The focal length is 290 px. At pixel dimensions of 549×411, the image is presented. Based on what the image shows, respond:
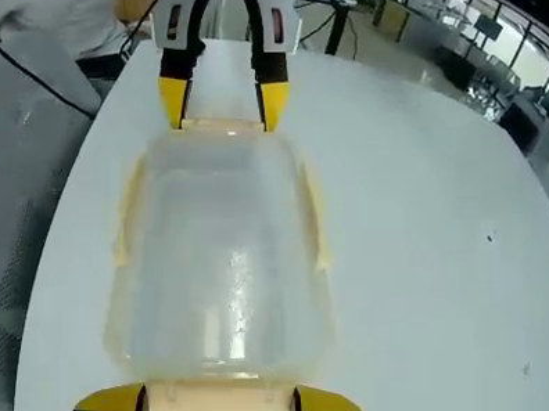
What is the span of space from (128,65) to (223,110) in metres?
0.233

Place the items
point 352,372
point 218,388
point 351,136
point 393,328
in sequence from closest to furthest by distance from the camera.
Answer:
point 218,388 → point 352,372 → point 393,328 → point 351,136

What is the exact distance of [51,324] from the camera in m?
0.174

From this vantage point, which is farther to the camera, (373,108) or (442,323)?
(373,108)

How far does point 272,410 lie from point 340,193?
270 millimetres

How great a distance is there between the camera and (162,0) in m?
0.159

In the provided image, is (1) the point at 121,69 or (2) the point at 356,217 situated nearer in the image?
(2) the point at 356,217

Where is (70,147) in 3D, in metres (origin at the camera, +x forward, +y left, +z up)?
(0.306, 0.257, 0.086)

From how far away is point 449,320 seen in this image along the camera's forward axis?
0.891 feet

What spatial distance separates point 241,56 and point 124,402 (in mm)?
587

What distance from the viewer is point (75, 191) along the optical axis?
259 mm

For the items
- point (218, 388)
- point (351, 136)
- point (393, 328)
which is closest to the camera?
point (218, 388)

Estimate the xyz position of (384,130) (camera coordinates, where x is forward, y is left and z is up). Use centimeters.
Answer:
(46.3, -19.0, 12.9)

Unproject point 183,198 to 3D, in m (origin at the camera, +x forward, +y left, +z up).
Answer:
(0.219, 0.070, 0.006)

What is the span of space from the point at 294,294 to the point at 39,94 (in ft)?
1.200

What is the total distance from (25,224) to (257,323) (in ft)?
0.852

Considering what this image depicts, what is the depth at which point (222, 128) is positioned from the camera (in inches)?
8.25

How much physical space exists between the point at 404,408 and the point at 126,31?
3.733ft

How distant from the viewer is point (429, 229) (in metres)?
0.346

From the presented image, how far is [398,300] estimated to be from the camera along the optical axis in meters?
0.270

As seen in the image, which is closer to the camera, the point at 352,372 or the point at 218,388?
the point at 218,388

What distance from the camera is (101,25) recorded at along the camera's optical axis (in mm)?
628

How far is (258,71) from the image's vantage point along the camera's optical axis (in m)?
0.195
